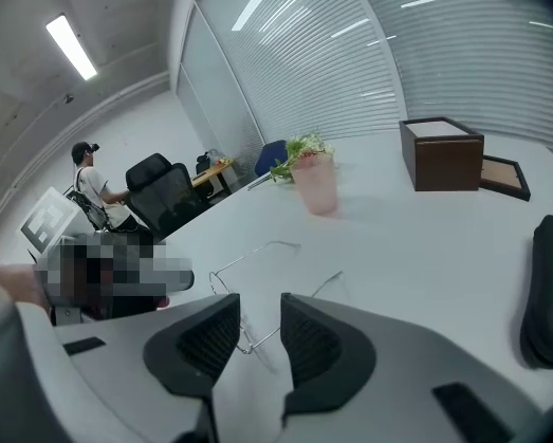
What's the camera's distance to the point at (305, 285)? 190 millimetres
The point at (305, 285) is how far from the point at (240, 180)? 2244 millimetres
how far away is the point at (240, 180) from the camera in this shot 2254 millimetres
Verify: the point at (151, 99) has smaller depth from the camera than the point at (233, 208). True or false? False
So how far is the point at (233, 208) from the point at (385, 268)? 426 millimetres
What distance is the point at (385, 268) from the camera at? 166 millimetres
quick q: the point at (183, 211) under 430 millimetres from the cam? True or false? False
